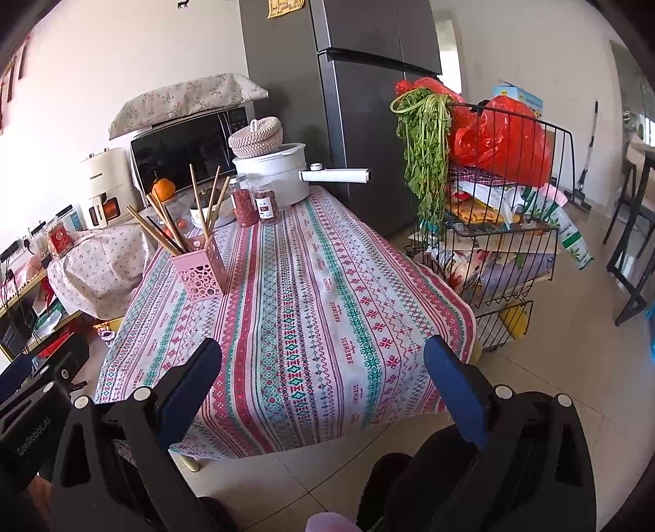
Which is the far one, pixel (161, 285) or pixel (535, 327)?
pixel (535, 327)
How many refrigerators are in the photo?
There is one refrigerator.
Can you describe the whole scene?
A table with a patterned red, white and green cloth stands in a kitchen, holding a pink holder of wooden utensils, jars and a white pot. Behind it are a dark fridge and a microwave with a cloth on top, and to the right is a black wire rack filled with groceries. Dark gripper parts show along the bottom of the view.
What depth does the camera see the long handle at (335, 175) at? Answer in cm.
67.6
I want to know how far pixel (408, 216) is from the camera. Answer in cm.
117.0
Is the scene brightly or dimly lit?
Brightly lit.
Has pixel (462, 326) got more than 60cm of space between it and the camera?
No
